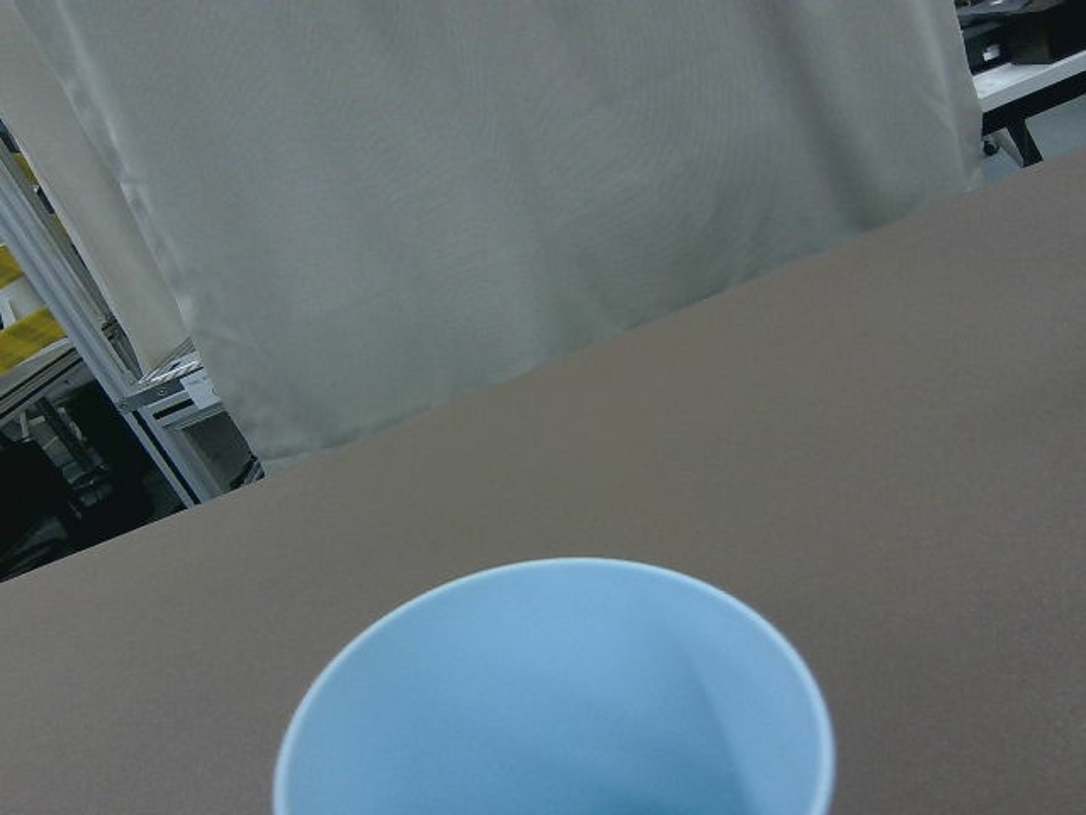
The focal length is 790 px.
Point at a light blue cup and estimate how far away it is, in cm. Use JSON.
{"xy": [554, 696], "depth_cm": 16.9}
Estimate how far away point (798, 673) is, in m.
0.133
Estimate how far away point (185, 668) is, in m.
0.338
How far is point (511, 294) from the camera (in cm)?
104.6
